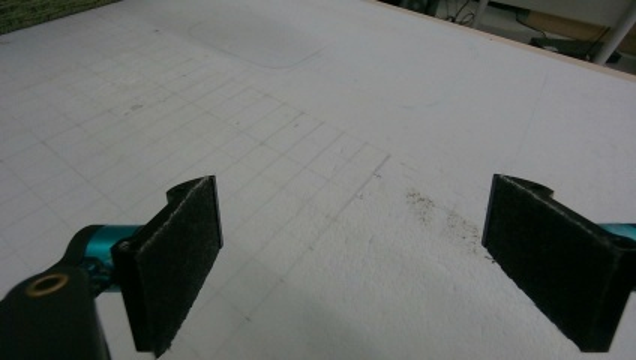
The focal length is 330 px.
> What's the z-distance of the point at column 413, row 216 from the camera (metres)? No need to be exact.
0.19 m
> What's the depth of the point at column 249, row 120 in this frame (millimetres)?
250 mm
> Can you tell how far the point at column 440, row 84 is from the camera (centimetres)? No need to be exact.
30 cm
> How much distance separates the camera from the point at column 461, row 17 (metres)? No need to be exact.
2.02 m
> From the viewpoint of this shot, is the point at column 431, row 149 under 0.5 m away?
yes
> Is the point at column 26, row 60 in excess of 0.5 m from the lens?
no
